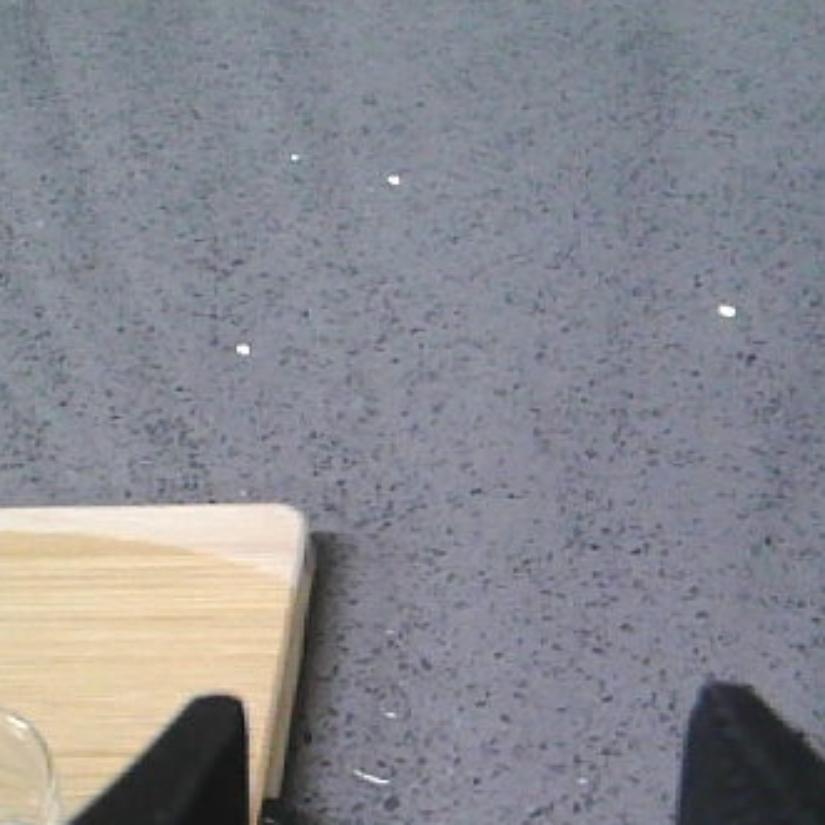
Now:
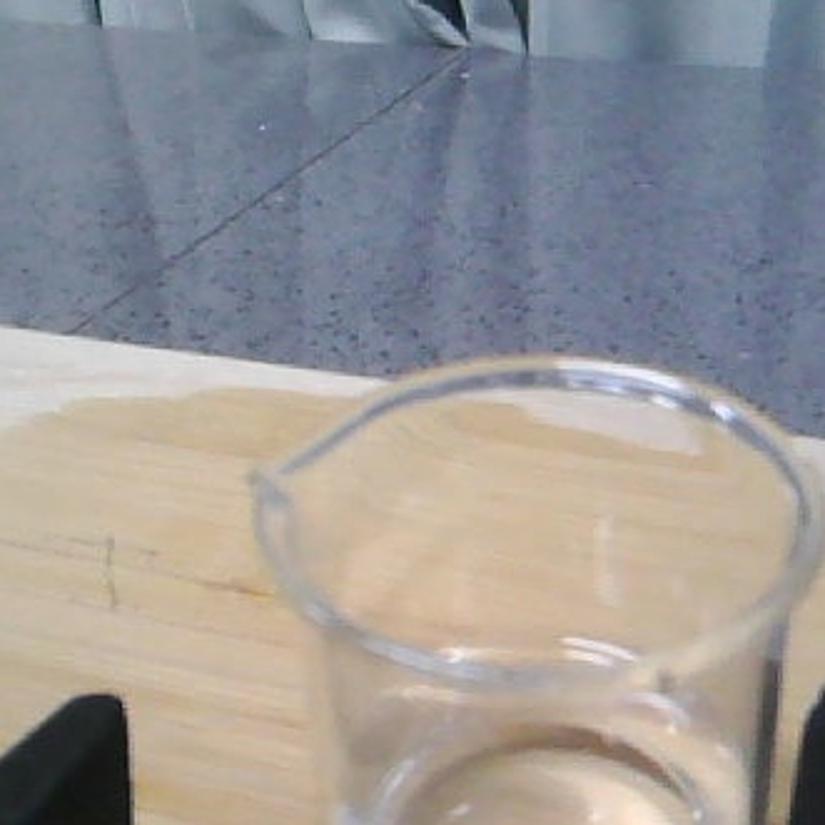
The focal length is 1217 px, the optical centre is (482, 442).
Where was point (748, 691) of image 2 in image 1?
hidden
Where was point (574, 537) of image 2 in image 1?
[52, 645]
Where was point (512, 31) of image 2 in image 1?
out of view
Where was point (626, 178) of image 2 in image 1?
[123, 167]
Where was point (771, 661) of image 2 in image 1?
hidden
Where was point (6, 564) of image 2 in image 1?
out of view
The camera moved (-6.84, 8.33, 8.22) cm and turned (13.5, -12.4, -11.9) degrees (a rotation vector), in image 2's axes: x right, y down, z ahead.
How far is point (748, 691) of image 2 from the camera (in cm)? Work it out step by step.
Same point in image 1: hidden, so can't triangulate
Depth by eye ≈ 16.1 cm
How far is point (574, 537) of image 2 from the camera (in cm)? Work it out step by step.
Same point in image 1: (52, 645)
Lens distortion: small
Corrected for the turn = (52, 645) rotated by (-13.5, 12.4, 11.9) degrees = (252, 867)
Parallax in y = 867 − 537 = 330 px
Pixels from centre = 867 − 442 = 425 px
Depth = (focal length × move down − pixels from centre × move ahead) ÷ parallax = (1217 × 8.33 − 425 × 8.22) ÷ 330 = (10137.61 − 3493.5) ÷ 330 = 6644.11 ÷ 330 = 20.1 cm
